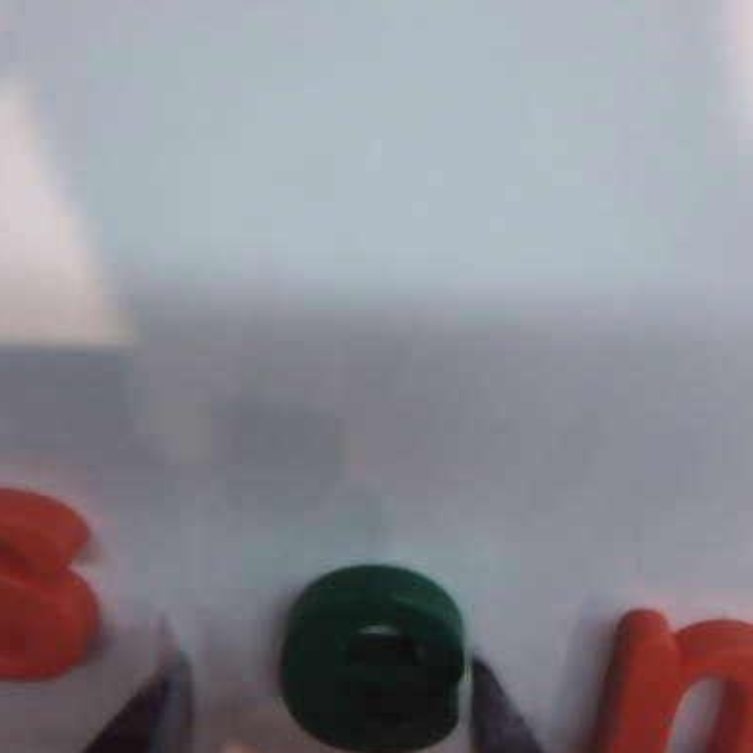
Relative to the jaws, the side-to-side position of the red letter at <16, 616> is 4 cm to the left.
